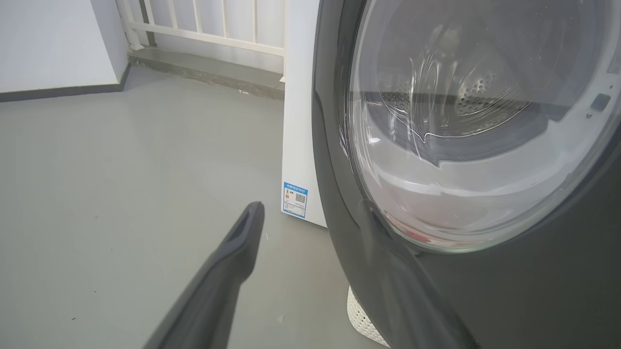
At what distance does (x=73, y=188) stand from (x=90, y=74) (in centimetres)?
97.9

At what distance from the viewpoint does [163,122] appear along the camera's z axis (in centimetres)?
109.5

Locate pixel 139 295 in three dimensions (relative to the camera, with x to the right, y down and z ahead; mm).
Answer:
(-385, 243, 510)

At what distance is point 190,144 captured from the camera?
3.191ft

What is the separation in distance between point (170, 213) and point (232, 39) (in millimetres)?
1162

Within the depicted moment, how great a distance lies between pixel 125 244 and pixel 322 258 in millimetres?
518

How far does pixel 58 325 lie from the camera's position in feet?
1.45

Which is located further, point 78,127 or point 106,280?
point 78,127

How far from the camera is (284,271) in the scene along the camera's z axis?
592 mm

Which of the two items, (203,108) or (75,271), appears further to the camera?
(203,108)

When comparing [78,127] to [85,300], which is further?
[78,127]

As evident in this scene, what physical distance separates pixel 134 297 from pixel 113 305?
41 millimetres

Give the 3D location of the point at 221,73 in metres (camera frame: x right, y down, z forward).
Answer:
(-0.533, -0.664, 1.363)

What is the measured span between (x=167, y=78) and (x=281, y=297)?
1631 mm

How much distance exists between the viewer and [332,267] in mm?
611

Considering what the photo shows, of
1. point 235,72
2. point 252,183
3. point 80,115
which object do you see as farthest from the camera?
point 235,72

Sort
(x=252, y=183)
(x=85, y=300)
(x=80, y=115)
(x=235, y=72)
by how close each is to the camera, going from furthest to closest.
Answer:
(x=235, y=72)
(x=80, y=115)
(x=252, y=183)
(x=85, y=300)

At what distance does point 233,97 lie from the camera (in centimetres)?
136.5

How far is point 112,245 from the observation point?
0.59m

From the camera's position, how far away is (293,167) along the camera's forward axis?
58.5cm

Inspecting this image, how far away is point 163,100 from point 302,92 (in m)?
1.19

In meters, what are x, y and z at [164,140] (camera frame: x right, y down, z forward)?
(-0.627, -0.197, 0.981)

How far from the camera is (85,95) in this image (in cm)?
125.2
